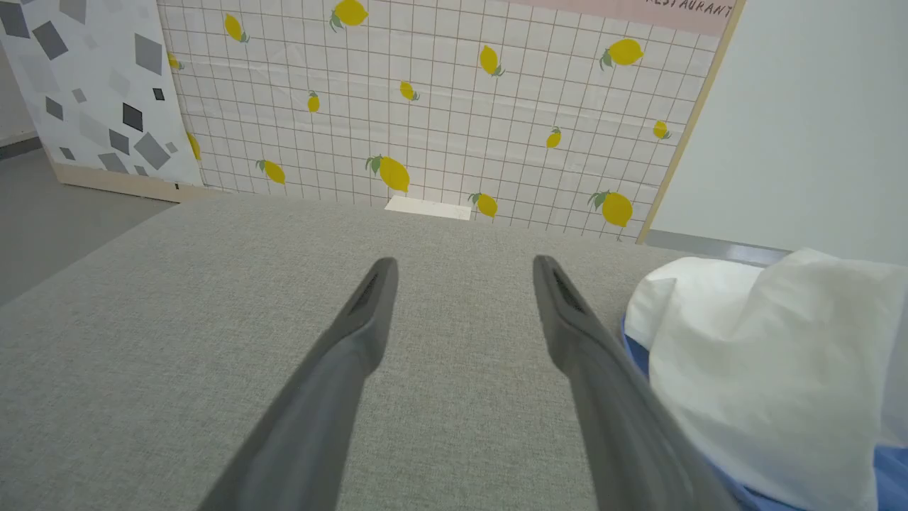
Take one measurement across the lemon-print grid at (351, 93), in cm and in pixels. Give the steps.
Actual size ≈ 114.2 cm
Edges: (178, 72), (652, 132)
Apparent size = √((652 - 178)² + (132 - 72)²) = 478 px
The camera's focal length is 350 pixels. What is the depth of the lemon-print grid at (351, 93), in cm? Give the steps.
Distance from the camera = focal length · actual size / apparent size = 350 · 114.2 / 478 = 83.6 cm
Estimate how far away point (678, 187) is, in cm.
101.4
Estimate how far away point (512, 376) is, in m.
0.221
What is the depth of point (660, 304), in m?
0.228
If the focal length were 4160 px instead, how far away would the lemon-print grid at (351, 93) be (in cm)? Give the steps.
Distance from the camera = focal length · actual size / apparent size = 4160 · 114.2 / 478 = 993.9 cm
